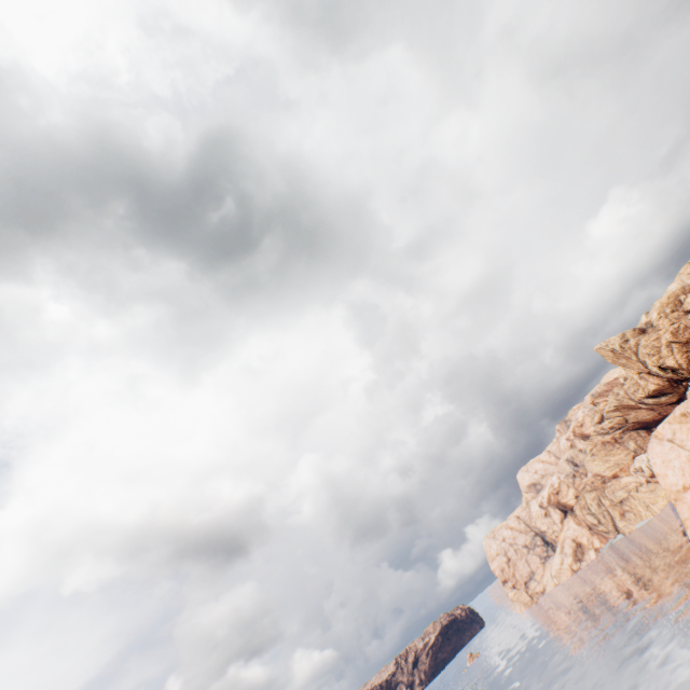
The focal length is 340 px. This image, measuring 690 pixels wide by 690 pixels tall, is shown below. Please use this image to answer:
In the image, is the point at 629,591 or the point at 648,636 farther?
the point at 629,591

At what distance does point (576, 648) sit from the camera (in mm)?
70312

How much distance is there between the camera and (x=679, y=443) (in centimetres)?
3959

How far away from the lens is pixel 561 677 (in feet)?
211

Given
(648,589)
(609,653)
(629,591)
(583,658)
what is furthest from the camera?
(629,591)

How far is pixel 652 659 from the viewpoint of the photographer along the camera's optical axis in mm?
48188

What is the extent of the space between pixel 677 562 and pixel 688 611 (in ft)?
77.7

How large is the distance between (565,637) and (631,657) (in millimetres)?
34468

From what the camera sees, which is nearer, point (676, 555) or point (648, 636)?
point (648, 636)

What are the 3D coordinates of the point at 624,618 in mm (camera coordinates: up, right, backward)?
(-51888, 53116, -65500)

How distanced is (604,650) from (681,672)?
952 inches

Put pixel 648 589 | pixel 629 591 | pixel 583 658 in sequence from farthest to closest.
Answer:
pixel 629 591 → pixel 648 589 → pixel 583 658

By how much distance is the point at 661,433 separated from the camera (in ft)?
138

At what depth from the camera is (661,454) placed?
41.7m

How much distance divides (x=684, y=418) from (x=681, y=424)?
775 millimetres

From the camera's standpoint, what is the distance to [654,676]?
44.8m

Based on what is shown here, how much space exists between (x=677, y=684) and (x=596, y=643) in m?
31.1

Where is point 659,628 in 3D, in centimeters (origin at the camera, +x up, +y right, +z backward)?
(-4409, 4896, -5375)

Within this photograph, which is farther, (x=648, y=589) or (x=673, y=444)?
(x=648, y=589)

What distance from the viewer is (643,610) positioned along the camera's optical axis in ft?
205

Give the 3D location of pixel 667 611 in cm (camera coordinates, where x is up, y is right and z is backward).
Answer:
(-4324, 5232, -5591)

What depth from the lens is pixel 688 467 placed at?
38562 millimetres

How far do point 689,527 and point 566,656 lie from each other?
5475 centimetres
